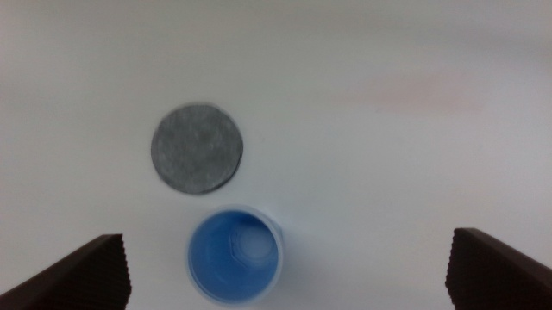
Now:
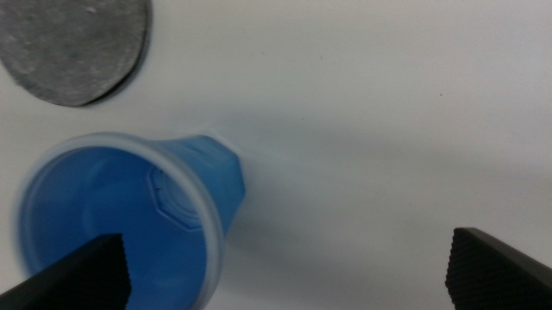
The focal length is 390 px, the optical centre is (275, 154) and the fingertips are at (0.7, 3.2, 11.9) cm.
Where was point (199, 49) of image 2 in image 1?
[266, 169]
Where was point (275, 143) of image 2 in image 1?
[303, 222]
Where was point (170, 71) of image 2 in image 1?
[249, 179]
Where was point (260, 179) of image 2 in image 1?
[292, 243]
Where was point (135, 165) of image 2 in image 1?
[228, 227]
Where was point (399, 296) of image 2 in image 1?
out of view
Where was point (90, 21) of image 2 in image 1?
[210, 151]
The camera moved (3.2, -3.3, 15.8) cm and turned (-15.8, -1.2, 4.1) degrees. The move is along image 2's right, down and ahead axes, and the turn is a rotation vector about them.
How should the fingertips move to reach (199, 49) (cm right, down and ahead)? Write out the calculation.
In image 1: (266, 169)
Lens distortion: small
With the camera's turn undone = (266, 169) rotated by (15.8, 1.2, -4.1) degrees = (271, 60)
Parallax in x = 271 − 199 = 72 px
Pixels from centre = 271 − 275 = -4 px
Depth = (focal length × move right − pixels from centre × move ahead) ÷ parallax = (390 × 3.2 − (-4) × 15.8) ÷ 72 = (1248 − (-63.2)) ÷ 72 = 1311.2 ÷ 72 = 18.2 cm
Right of the camera = (x − centre x) × depth ÷ focal length = (199 − 275) × 18.2 ÷ 390 = -3.5 cm
Down from the camera = (y − centre y) × depth ÷ focal length = (49 − 154) × 18.2 ÷ 390 = -4.9 cm
Offset = (right, down, depth) − fingertips = (-3.5, -4.9, 18.2) − (0.7, 3.2, 11.9) = (-4.2, -8.1, 6.3) cm
Would closing now pinch that exact spot? no
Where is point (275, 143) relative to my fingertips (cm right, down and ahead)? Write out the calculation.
In image 1: (303, 222)
Lens distortion: small
With the camera's turn undone = (303, 222) rotated by (15.8, 1.2, -4.1) degrees = (312, 111)
Parallax in x = 312 − 275 = 37 px
Pixels from centre = 312 − 275 = 37 px
Depth = (focal length × move right − pixels from centre × move ahead) ÷ parallax = (390 × 3.2 − 37 × 15.8) ÷ 37 = (1248 − 584.6) ÷ 37 = 663.4 ÷ 37 = 17.9 cm
Right of the camera = (x − centre x) × depth ÷ focal length = (275 − 275) × 17.9 ÷ 390 = 0.0 cm
Down from the camera = (y − centre y) × depth ÷ focal length = (143 − 154) × 17.9 ÷ 390 = -0.5 cm
Offset = (right, down, depth) − fingertips = (0.0, -0.5, 17.9) − (0.7, 3.2, 11.9) = (-0.7, -3.7, 6.0) cm
Would closing now pinch that exact spot? no
